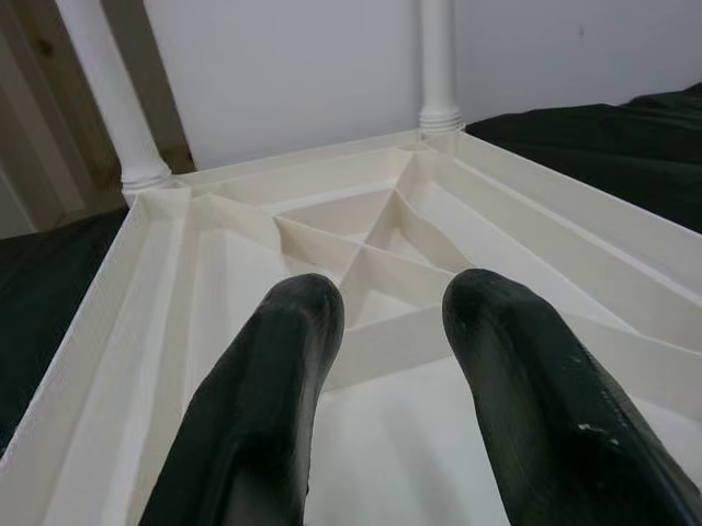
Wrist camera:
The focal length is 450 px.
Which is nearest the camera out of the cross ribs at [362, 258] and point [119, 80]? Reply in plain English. It's the cross ribs at [362, 258].
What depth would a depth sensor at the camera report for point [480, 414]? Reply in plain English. Around 85 millimetres.
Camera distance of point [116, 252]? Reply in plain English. Roughly 283 millimetres from the viewpoint.
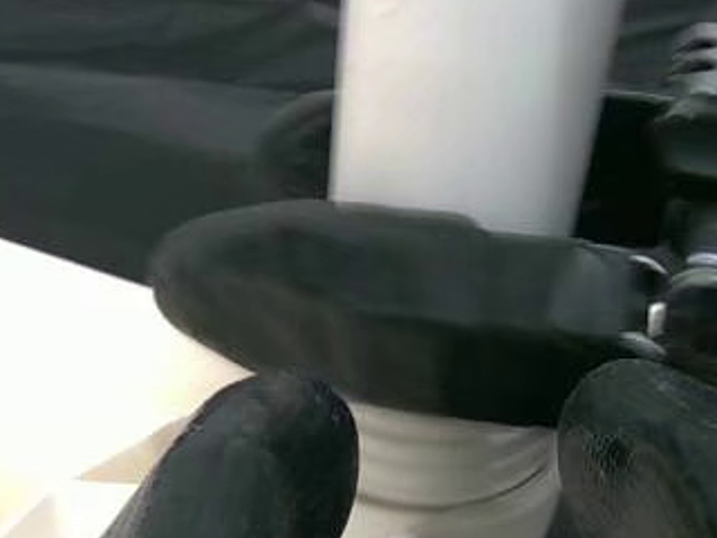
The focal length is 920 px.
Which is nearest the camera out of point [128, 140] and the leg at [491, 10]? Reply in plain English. It's the leg at [491, 10].
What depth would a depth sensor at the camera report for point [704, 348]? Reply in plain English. Around 112 millimetres.
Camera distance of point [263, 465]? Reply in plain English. Roughly 76 millimetres from the viewpoint.
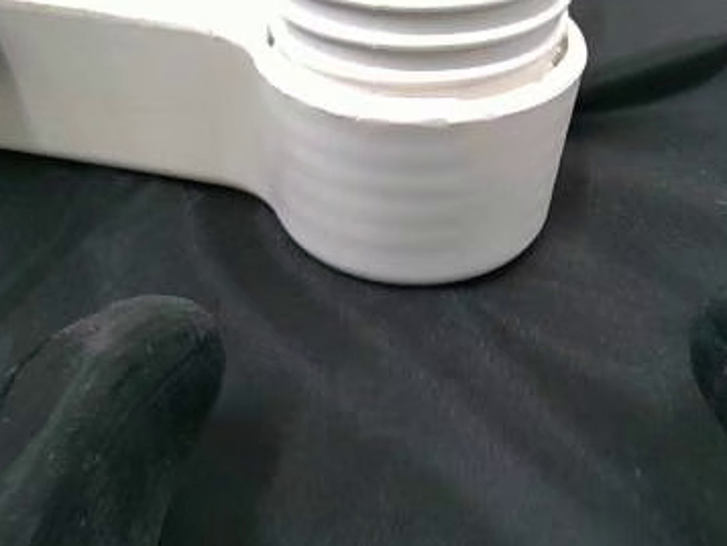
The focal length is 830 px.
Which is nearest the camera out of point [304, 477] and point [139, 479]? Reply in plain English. It's point [139, 479].
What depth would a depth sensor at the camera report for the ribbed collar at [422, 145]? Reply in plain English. Around 115 millimetres.
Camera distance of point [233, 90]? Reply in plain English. Roughly 134 millimetres from the viewpoint.
